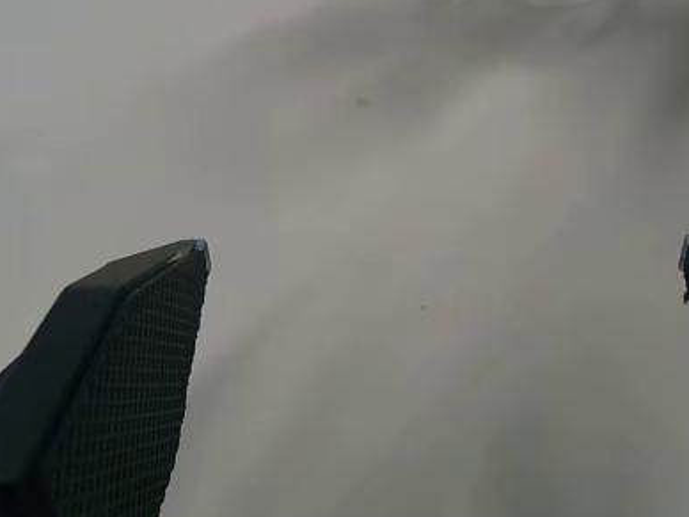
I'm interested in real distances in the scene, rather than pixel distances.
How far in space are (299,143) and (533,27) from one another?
110mm

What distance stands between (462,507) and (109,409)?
0.350 feet

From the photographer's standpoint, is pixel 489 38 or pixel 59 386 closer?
pixel 59 386

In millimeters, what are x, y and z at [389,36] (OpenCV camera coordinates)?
(17, -86, 265)

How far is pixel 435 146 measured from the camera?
0.762ft

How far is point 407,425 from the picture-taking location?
17.0 cm

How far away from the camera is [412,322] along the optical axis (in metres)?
0.190

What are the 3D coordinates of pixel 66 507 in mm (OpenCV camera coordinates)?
(-24, 21, 64)

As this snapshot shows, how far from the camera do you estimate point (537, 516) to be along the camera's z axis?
0.154 m

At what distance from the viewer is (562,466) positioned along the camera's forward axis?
158 millimetres

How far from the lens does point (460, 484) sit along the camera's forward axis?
161 mm

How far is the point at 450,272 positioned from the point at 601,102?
0.099 meters

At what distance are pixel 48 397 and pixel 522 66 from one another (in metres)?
0.228

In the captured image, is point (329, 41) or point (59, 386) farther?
point (329, 41)

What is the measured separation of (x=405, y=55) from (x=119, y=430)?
21.2 centimetres

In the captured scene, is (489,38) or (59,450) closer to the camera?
(59,450)

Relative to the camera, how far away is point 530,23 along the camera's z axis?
0.881 ft

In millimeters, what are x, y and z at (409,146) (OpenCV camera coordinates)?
(22, -37, 232)

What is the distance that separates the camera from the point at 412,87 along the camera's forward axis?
24.9cm

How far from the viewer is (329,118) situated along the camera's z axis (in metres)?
0.239

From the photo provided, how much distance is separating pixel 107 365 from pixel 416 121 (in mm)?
184
